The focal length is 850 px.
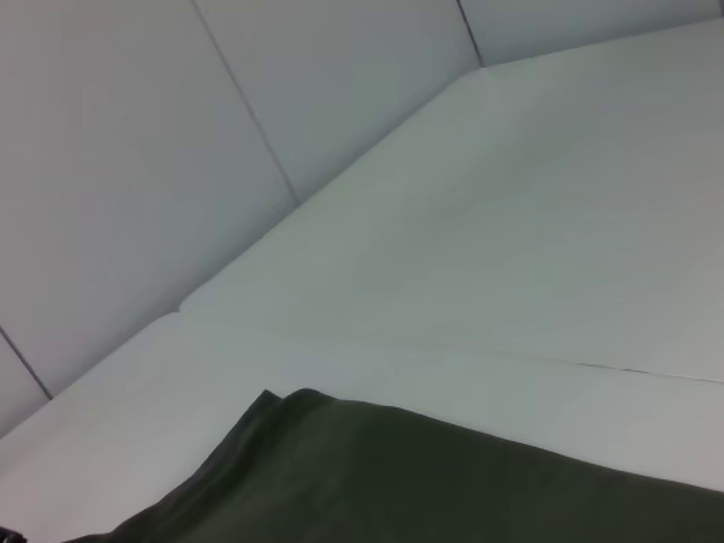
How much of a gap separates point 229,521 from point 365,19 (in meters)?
0.753

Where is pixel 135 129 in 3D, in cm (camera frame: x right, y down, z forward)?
(-25.2, -15.8, 95.2)

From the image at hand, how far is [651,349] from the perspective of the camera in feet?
1.729

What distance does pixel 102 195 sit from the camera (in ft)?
3.078

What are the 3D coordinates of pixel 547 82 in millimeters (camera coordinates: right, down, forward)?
(227, -231, 1050)

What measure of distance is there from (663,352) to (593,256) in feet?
0.477

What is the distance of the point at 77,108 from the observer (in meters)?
0.911

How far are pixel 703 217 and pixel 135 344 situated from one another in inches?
23.42

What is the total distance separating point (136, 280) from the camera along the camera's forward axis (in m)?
0.971

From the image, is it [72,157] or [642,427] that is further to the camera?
[72,157]

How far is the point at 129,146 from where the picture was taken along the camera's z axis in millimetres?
951

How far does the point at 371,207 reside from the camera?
0.963 metres

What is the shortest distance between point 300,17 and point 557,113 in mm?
346

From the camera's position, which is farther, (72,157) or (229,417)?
(72,157)

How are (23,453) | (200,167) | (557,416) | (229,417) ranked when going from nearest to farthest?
(557,416), (229,417), (23,453), (200,167)

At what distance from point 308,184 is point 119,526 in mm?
578

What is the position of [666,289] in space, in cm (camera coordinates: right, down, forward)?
(20.3, 1.2, 57.6)

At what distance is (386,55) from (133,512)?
72.7 centimetres

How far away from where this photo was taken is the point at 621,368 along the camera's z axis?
525mm

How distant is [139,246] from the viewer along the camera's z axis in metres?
0.970

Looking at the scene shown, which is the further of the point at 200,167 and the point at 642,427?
the point at 200,167

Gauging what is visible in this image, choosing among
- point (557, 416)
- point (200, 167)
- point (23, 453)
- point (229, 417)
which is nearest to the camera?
point (557, 416)

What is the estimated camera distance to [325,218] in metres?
0.999
